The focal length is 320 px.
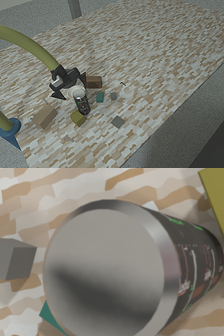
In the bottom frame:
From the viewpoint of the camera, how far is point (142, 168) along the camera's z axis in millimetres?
244

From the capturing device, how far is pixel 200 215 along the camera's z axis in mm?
225

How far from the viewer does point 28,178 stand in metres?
0.293

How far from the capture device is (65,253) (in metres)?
0.115

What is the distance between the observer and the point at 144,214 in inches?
4.13
